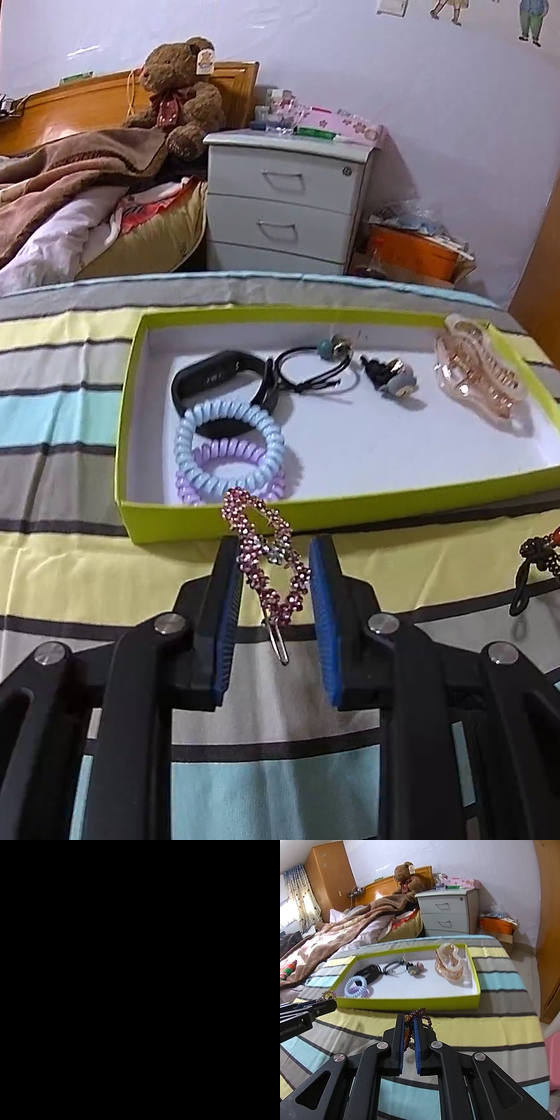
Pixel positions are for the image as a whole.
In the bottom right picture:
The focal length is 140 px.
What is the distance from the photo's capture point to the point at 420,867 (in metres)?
1.09

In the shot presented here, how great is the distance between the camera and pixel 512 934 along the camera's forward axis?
92.8cm

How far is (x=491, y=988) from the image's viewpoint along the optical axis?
223 mm

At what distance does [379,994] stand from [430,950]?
148 mm

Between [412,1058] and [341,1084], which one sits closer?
[341,1084]

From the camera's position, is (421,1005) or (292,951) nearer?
(421,1005)

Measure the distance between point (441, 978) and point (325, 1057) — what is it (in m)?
0.25

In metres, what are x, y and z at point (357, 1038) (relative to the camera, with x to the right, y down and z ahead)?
(-0.097, 0.092, 0.191)

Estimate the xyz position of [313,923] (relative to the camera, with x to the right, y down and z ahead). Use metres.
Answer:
(-2.025, -1.126, 1.955)

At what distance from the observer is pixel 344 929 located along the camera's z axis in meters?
1.11

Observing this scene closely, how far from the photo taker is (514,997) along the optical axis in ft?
0.64

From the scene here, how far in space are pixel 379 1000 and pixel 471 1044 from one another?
0.484 ft

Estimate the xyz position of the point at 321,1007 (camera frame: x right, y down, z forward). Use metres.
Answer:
(-0.130, 0.035, 0.149)

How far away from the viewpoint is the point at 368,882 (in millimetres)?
1647

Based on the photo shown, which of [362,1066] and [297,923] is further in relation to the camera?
[297,923]

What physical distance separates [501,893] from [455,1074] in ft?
4.60

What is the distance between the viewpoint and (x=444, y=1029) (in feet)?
0.60

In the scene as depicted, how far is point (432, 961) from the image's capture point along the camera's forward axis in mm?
310

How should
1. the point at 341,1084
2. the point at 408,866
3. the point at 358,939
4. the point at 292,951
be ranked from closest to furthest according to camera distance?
the point at 341,1084 < the point at 358,939 < the point at 408,866 < the point at 292,951

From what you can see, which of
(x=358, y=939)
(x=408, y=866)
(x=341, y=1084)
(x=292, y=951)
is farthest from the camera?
(x=292, y=951)

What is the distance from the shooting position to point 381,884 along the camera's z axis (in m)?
1.48

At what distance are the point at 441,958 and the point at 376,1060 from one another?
21.0 centimetres

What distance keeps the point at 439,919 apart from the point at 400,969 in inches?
32.67
